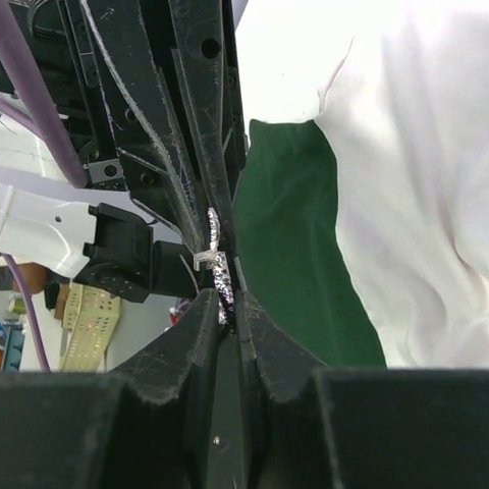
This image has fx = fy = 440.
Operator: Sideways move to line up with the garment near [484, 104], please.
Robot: It's 0.134 meters to the right.
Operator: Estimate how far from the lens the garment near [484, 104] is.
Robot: Somewhere near 0.228 meters.
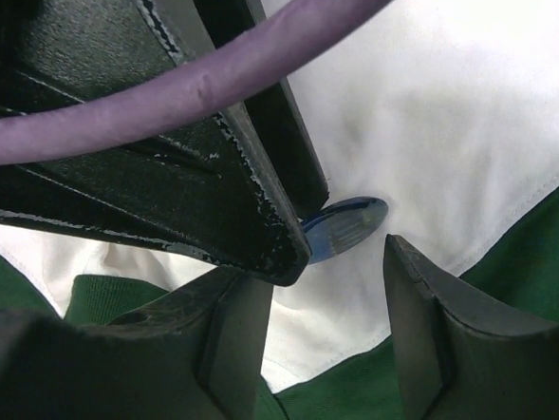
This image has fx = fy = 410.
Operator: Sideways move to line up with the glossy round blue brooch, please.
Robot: It's 0.007 meters to the right.
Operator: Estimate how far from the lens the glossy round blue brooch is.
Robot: Somewhere near 0.153 meters.
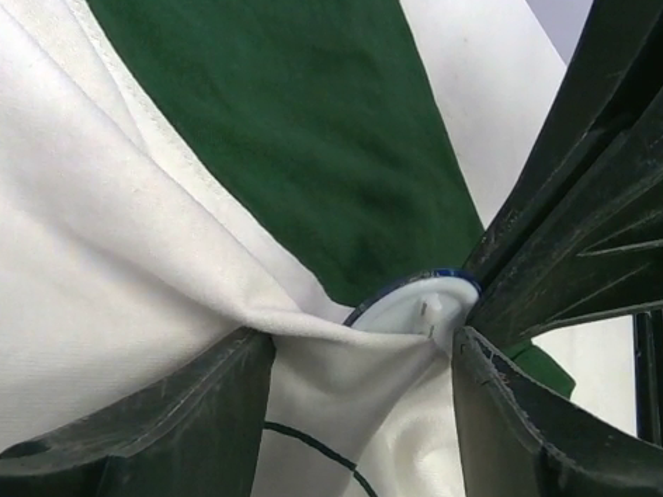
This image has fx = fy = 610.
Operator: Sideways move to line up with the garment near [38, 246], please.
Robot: It's 0.069 meters to the left.
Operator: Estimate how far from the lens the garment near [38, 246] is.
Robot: Somewhere near 0.131 meters.
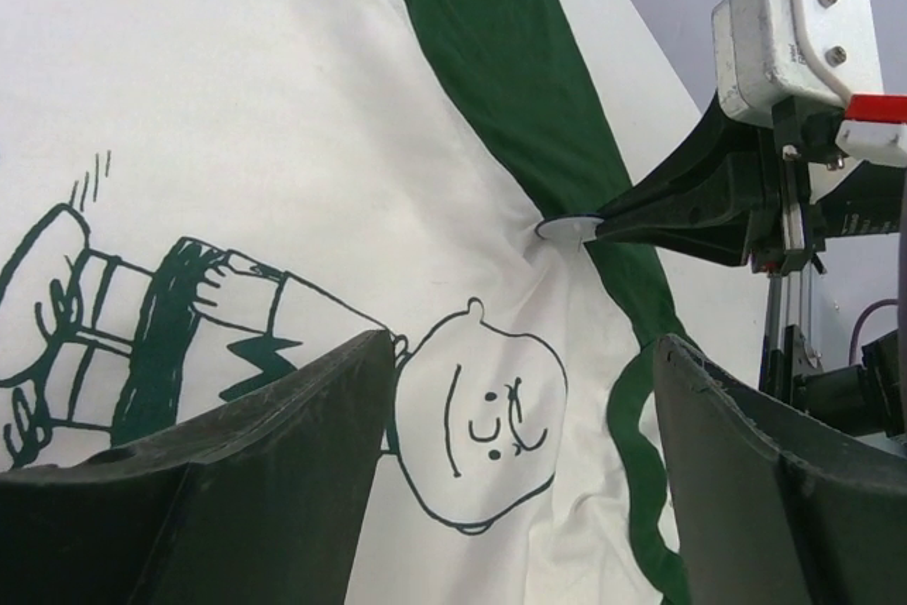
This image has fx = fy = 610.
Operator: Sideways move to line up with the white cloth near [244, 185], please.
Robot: It's 0.105 meters to the left.
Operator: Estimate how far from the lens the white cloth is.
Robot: Somewhere near 0.223 meters.
